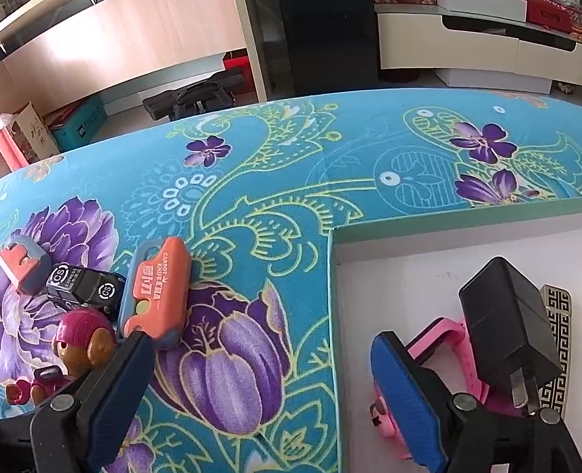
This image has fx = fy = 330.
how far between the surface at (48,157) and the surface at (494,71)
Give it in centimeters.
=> 195.0 centimeters.
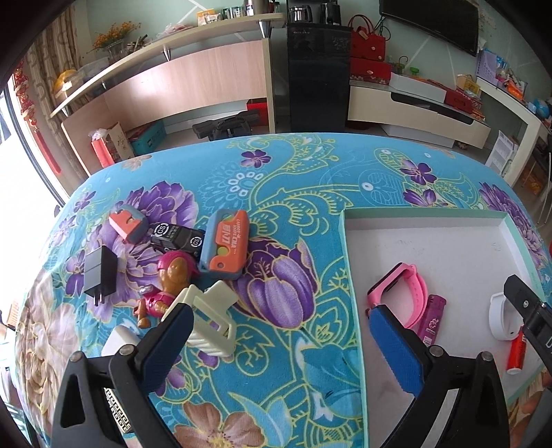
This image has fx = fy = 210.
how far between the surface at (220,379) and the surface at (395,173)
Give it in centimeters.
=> 31.8 centimeters.
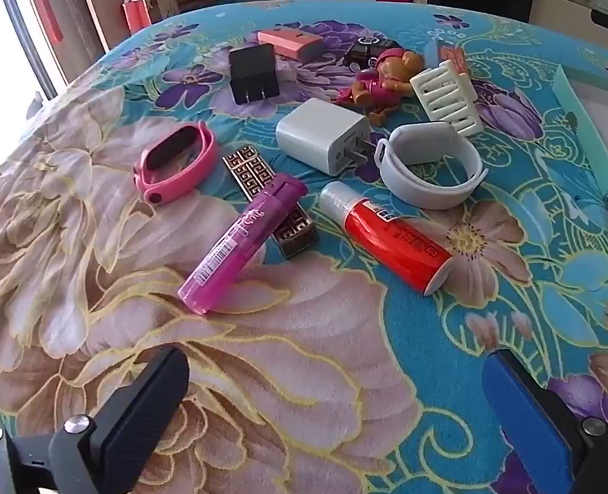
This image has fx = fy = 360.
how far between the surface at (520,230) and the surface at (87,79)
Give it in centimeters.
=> 48.1 centimeters.
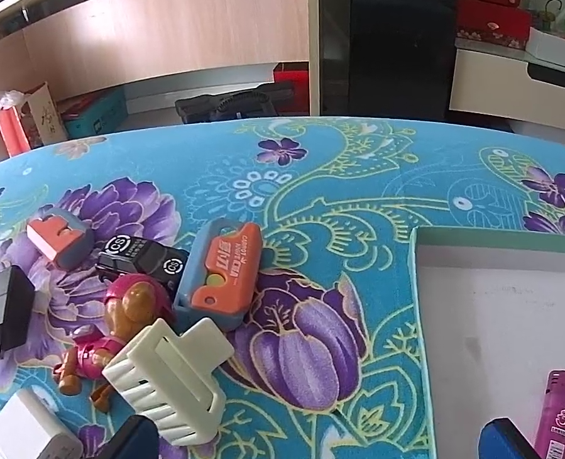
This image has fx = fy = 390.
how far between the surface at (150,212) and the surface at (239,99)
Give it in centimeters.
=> 80.6 centimeters.
